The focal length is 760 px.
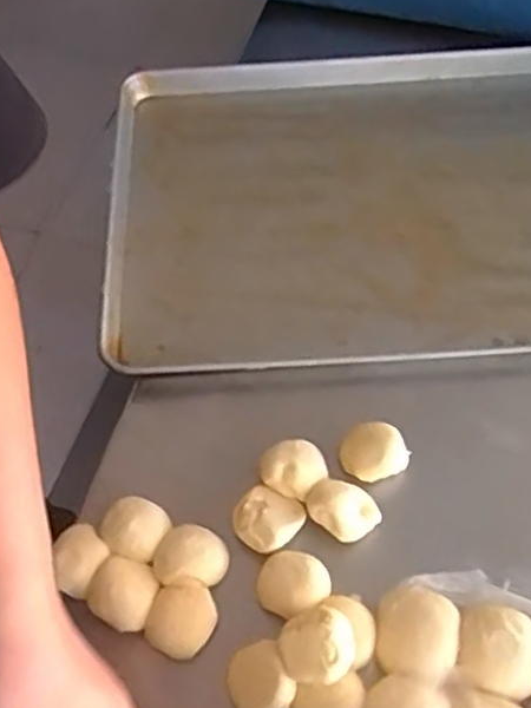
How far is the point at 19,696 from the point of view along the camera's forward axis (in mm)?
431

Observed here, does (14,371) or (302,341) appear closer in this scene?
(14,371)

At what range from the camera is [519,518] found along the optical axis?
723 mm

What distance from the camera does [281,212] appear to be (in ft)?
2.668

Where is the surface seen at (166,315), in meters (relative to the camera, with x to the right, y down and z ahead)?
(-0.096, -0.038, 0.758)

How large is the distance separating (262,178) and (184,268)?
0.519ft

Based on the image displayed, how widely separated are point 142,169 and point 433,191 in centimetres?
31.5

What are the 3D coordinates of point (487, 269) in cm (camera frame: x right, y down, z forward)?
(21.9, -8.3, 74.7)

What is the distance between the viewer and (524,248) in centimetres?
75.7

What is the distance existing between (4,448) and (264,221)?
44.0 centimetres

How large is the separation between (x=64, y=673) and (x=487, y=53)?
78.5 centimetres

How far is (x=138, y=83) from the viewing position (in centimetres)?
89.1

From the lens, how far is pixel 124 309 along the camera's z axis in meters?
0.763

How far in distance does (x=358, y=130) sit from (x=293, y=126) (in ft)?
0.245

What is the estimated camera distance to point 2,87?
366 millimetres

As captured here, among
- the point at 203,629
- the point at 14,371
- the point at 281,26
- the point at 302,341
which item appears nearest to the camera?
the point at 14,371

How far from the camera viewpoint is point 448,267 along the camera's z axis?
74.8 cm

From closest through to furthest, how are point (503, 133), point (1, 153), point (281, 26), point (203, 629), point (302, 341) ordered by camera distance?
point (1, 153)
point (203, 629)
point (302, 341)
point (503, 133)
point (281, 26)

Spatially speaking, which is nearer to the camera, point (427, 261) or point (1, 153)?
point (1, 153)

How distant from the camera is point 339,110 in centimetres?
87.7

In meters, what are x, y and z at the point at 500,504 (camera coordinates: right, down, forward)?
(0.227, 0.145, 0.727)

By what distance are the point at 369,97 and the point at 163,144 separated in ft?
0.805
